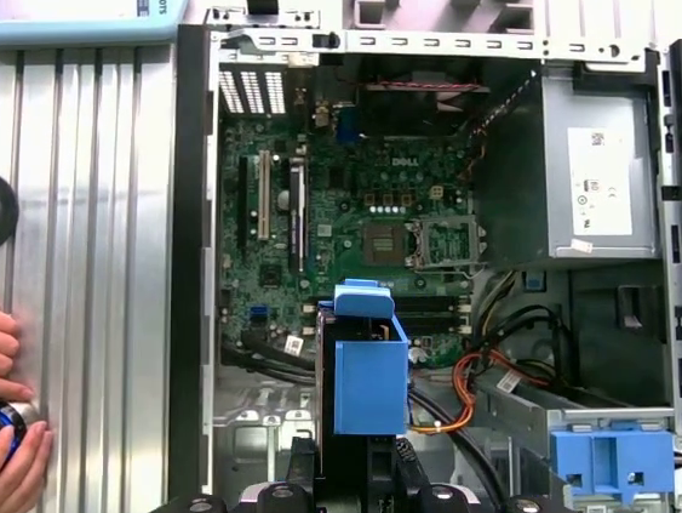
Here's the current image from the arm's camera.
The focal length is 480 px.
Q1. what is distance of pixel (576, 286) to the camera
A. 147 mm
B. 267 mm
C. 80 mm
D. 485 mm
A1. D. 485 mm

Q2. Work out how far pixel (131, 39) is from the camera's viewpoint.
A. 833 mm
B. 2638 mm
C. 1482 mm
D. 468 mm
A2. D. 468 mm

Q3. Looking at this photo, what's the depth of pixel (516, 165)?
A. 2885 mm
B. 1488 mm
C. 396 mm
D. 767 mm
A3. C. 396 mm

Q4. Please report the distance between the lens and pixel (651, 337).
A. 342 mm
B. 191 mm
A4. A. 342 mm

